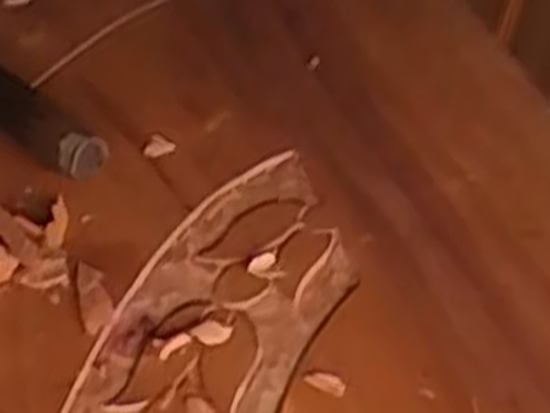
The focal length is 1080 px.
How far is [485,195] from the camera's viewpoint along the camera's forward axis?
658mm

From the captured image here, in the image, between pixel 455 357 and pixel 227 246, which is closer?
pixel 455 357

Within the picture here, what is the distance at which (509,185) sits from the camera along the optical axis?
0.663 m

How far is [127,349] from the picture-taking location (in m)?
0.546

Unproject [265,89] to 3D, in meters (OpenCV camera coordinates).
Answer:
(-0.007, -0.080, 0.734)

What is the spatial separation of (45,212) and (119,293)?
0.077m

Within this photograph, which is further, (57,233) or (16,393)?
(57,233)

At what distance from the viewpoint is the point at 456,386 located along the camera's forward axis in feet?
1.757

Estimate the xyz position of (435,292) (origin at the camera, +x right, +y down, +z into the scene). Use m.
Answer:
(0.087, 0.046, 0.587)

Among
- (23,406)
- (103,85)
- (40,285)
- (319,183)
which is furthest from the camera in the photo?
(103,85)

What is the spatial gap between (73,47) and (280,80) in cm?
14.7

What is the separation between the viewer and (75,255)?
0.601 meters

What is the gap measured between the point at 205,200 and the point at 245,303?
83 mm

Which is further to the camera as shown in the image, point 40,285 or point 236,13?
point 236,13

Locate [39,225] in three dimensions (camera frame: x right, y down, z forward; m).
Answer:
(-0.127, 0.010, 0.590)

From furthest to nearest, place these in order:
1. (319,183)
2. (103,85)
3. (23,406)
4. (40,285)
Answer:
1. (103,85)
2. (319,183)
3. (40,285)
4. (23,406)

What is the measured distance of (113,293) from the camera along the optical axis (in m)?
0.568

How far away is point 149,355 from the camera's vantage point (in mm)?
543

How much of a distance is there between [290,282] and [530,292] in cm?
13.1

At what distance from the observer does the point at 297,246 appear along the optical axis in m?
0.604

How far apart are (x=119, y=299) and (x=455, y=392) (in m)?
0.177

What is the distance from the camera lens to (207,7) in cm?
77.6

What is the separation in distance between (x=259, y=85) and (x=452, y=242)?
0.630 ft
